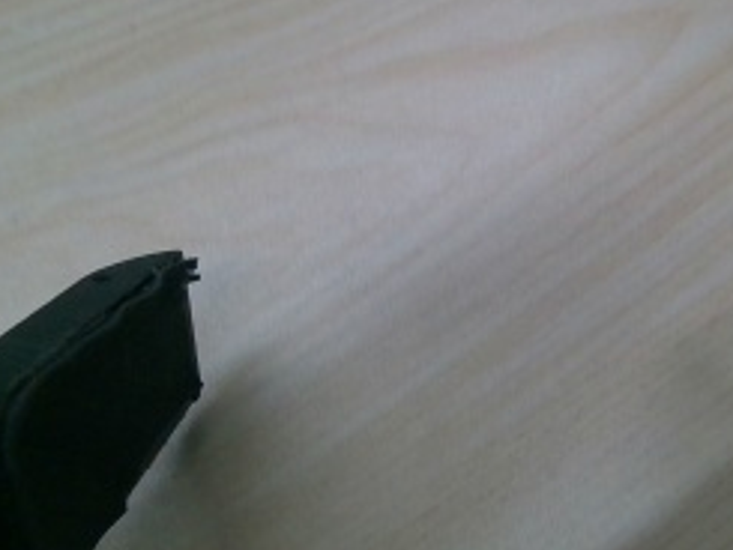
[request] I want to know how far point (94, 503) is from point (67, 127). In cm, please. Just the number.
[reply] 8.2
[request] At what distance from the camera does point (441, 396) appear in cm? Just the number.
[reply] 10.3
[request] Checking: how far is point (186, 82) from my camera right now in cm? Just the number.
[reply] 13.2
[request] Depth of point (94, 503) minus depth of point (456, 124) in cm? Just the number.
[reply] -5.1
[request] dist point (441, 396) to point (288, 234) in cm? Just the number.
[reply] 3.9
